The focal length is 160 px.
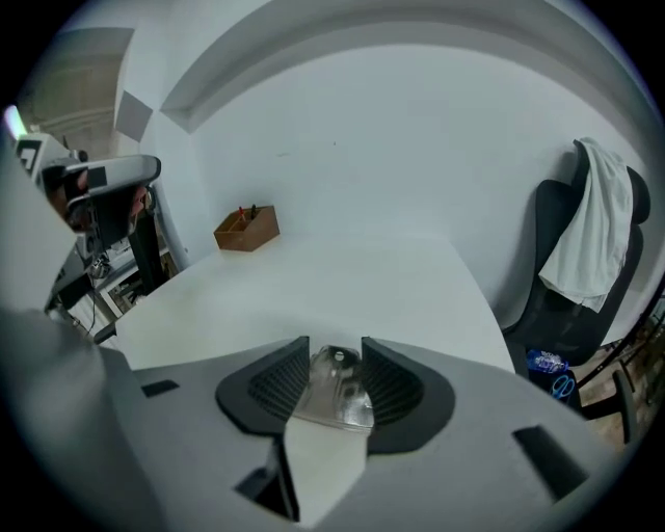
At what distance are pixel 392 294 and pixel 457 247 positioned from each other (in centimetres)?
32.0

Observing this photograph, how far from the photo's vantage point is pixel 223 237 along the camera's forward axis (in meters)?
0.486

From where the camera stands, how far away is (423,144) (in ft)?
1.002

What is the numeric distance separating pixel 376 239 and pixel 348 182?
0.612 ft

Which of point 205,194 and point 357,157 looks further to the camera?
point 205,194

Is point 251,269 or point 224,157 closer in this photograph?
point 251,269

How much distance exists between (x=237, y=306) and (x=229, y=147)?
62.3 centimetres

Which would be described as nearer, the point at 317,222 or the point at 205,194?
the point at 317,222

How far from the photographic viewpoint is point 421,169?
0.339 metres

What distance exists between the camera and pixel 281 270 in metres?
0.368

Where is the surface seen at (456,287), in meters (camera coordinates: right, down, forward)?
(0.235, 0.047, 0.254)

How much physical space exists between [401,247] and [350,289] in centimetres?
20.6

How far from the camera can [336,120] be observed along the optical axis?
33.9 centimetres

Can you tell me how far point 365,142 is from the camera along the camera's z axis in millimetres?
351

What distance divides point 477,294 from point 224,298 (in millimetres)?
507

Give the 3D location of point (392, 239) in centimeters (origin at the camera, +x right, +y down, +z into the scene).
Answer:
(17.3, -6.9, 44.8)

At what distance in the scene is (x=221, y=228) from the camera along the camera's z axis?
0.518 metres

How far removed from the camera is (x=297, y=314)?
0.252 metres

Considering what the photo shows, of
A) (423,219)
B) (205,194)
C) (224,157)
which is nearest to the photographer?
(423,219)

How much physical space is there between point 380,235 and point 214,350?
0.492 meters

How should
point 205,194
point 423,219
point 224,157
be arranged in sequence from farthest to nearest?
point 205,194 → point 224,157 → point 423,219

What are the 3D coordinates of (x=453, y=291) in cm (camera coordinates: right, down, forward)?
(22.1, 5.3, 24.7)

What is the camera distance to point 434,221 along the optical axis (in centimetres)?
39.3
